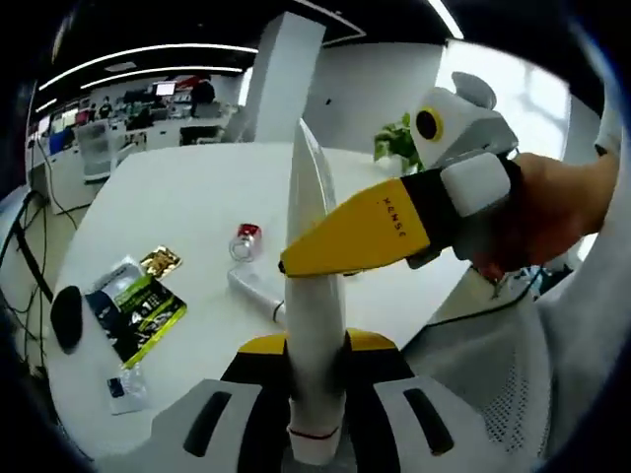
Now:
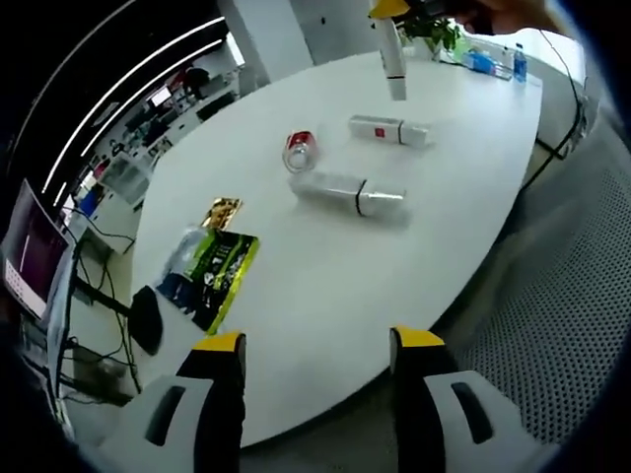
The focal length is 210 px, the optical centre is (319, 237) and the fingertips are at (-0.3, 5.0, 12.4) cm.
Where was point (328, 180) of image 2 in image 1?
[260, 282]
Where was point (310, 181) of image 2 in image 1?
[243, 278]
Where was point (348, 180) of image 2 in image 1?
[276, 289]
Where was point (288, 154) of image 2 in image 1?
[234, 242]
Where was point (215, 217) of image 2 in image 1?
[155, 263]
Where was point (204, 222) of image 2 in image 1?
[144, 260]
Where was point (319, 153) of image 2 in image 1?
[262, 250]
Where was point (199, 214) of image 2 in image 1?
[142, 250]
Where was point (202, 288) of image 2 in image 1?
[128, 322]
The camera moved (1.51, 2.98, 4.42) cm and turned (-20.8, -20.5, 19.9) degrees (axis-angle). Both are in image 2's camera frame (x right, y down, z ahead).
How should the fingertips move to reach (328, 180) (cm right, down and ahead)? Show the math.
Same point in image 1: (260, 282)
Lens distortion: too large to triangulate
Depth by eye ≈ 20.1 cm
Right of the camera = (x - centre x) * depth / focal length = (328 - 319) * 20.1 / 210 = 0.9 cm
Down from the camera = (y - centre y) * depth / focal length = (180 - 237) * 20.1 / 210 = -5.5 cm
From the fingertips = (right, down, depth) - fingertips = (0.9, -5.5, 20.1) - (-0.3, 5.0, 12.4) = (1.2, -10.5, 7.7) cm
Between the fingers? no
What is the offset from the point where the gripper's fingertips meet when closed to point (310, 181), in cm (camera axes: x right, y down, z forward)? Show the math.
Same point in image 1: (243, 278)
Lens distortion: too large to triangulate
Depth by eye ≈ 21.0 cm
Right of the camera = (x - centre x) * depth / focal length = (310 - 319) * 21.0 / 210 = -0.9 cm
Down from the camera = (y - centre y) * depth / focal length = (181 - 237) * 21.0 / 210 = -5.6 cm
From the fingertips = (right, down, depth) - fingertips = (-0.9, -5.6, 21.0) - (-0.3, 5.0, 12.4) = (-0.6, -10.6, 8.6) cm
Between the fingers? no
